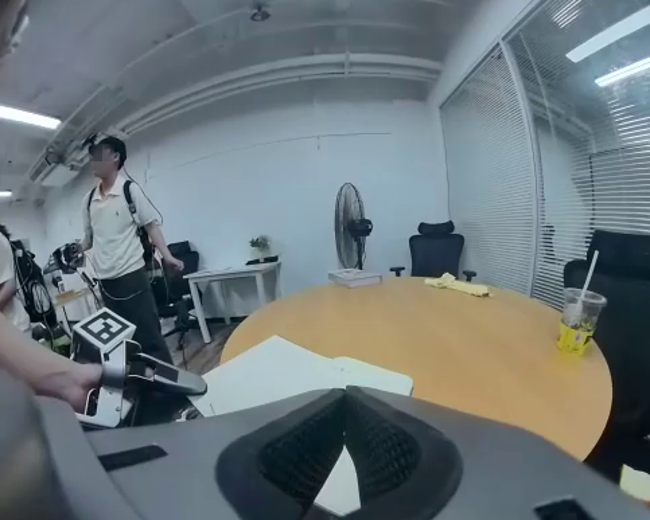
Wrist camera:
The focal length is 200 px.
Estimate the depth separation of pixel (319,182) relative to pixel (264,301). Round it.
Answer:
1 foot
Does pixel (490,290) or pixel (273,192) sit farther from the camera?
Answer:
Pixel (273,192)
What's the distance to pixel (454,273) from the camera position? Round it.
Answer:
5 feet
